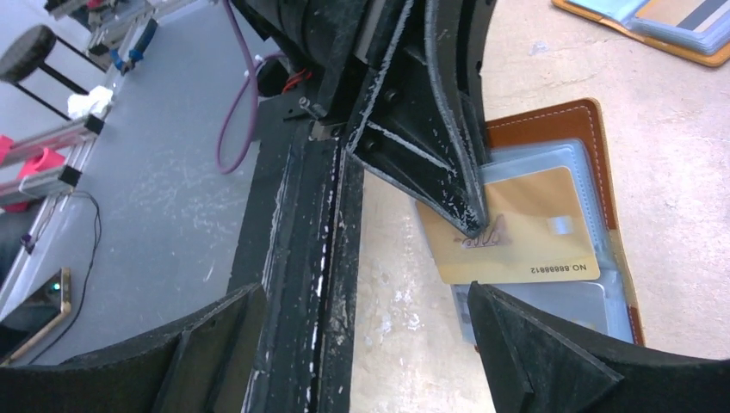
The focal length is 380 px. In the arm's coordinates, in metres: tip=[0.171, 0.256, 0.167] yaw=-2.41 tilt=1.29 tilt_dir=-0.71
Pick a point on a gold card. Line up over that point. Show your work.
Gold card: pixel (533, 247)
Where the gripper would land: (457, 359)
Gap right in the picture: about 0.066 m
Gap up in the picture: about 0.031 m
Picture right, in the arm's axes = (cos(yaw), sin(yaw)) = (cos(-2.41), sin(-2.41)) = (-0.744, -0.668)
Picture up, in the arm's axes = (-sin(yaw), cos(yaw)) = (0.668, -0.744)
Move = gap right * picture right + gap up * picture up = 0.066 * (-0.744, -0.668) + 0.031 * (0.668, -0.744) = (-0.028, -0.067) m
Target = tip + move = (0.171, 0.256) + (-0.028, -0.067) = (0.143, 0.189) m
Length of the move = sqrt((-0.028)^2 + (-0.067)^2) = 0.073 m
Lined up to begin with (within 0.02 m)? 0.073 >= 0.02, so no
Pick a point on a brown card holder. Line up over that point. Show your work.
Brown card holder: pixel (569, 120)
Where the gripper would land: (457, 359)
Gap right in the picture: about 0.091 m
Gap up in the picture: about 0.070 m
Picture right, in the arm's axes = (cos(yaw), sin(yaw)) = (cos(-2.41), sin(-2.41)) = (-0.744, -0.668)
Picture up, in the arm's axes = (-sin(yaw), cos(yaw)) = (0.668, -0.744)
Move = gap right * picture right + gap up * picture up = 0.091 * (-0.744, -0.668) + 0.070 * (0.668, -0.744) = (-0.021, -0.113) m
Target = tip + move = (0.171, 0.256) + (-0.021, -0.113) = (0.150, 0.143) m
Length of the move = sqrt((-0.021)^2 + (-0.113)^2) = 0.115 m
Lined up to begin with (within 0.02 m)? 0.115 >= 0.02, so no
